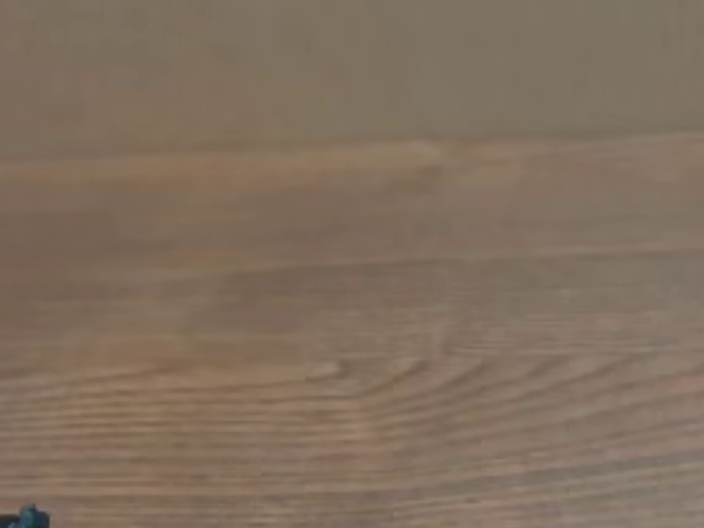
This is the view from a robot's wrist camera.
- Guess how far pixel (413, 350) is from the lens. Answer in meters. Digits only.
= 0.414
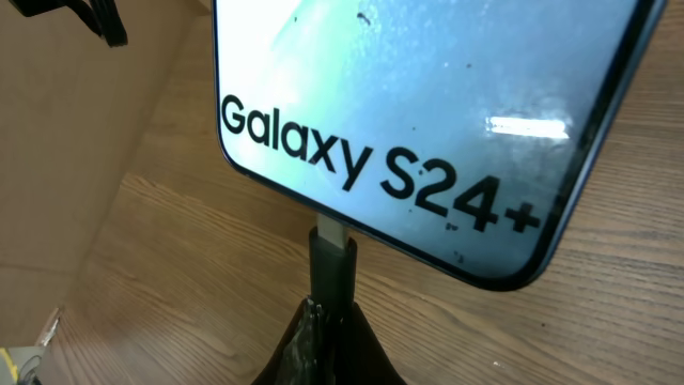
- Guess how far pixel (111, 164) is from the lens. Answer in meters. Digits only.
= 0.722
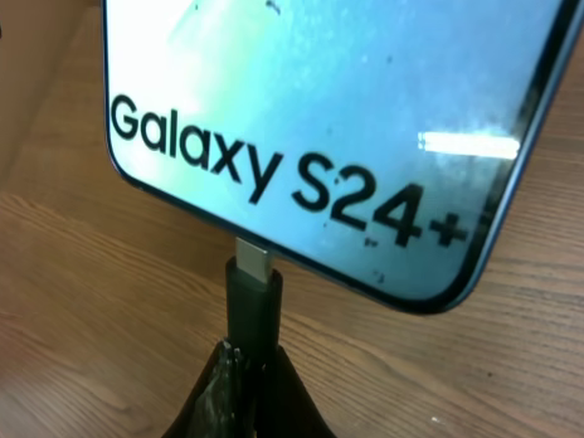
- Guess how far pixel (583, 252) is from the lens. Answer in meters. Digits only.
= 0.318
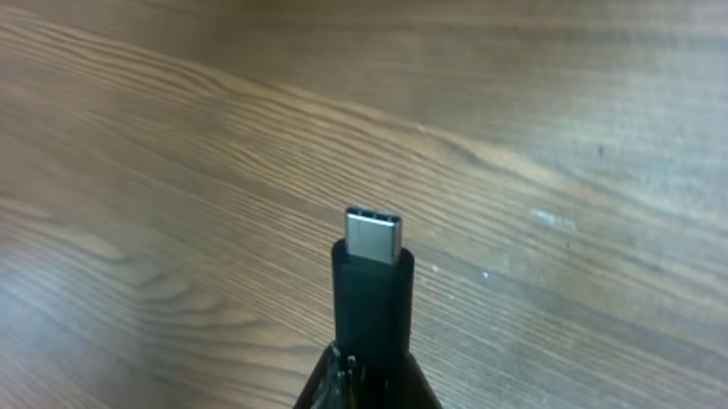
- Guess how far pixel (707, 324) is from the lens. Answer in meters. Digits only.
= 0.284
